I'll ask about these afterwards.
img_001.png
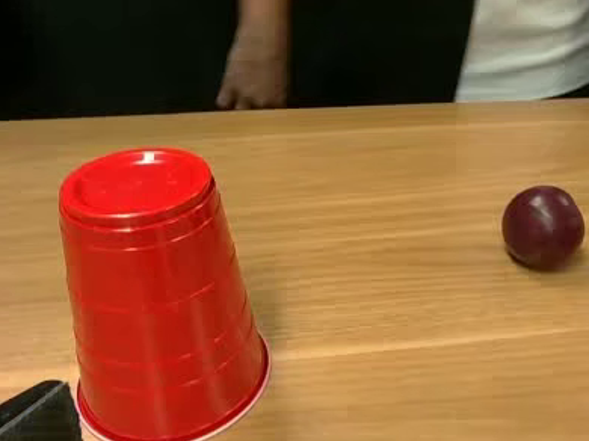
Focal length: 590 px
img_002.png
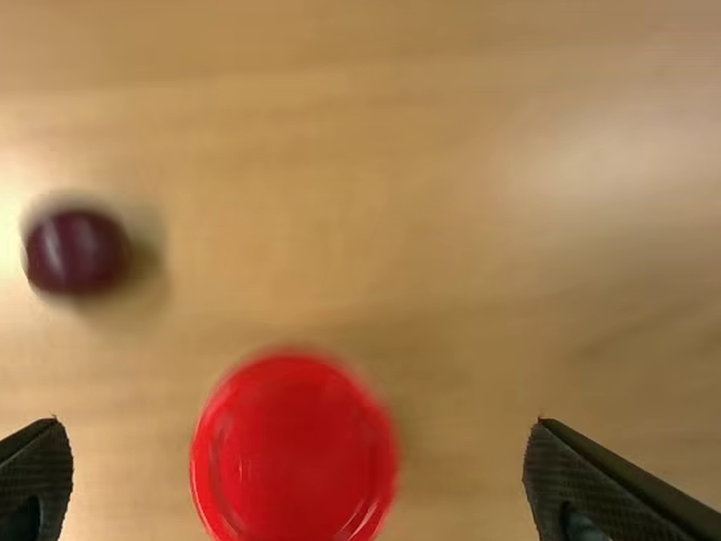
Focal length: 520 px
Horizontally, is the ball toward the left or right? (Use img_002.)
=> left
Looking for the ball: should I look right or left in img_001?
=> right
